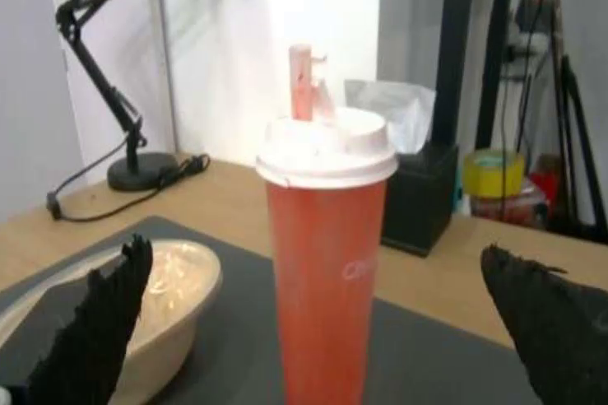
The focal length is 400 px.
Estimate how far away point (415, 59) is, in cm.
79.1
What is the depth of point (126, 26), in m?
0.96
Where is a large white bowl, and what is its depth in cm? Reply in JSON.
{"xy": [183, 285], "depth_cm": 41.7}
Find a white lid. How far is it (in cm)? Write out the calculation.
Pixel: (342, 153)
Edge pixels: (262, 148), (392, 148)
Apparent span = 392 - 262 = 130 px
Actual span ≈ 7.7 cm
Distance from the camera = focal length × actual span / apparent span = 400 × 7.7 / 130 = 23.7 cm
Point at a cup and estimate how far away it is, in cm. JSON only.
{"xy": [326, 171], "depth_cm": 21.6}
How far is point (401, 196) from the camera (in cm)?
54.0
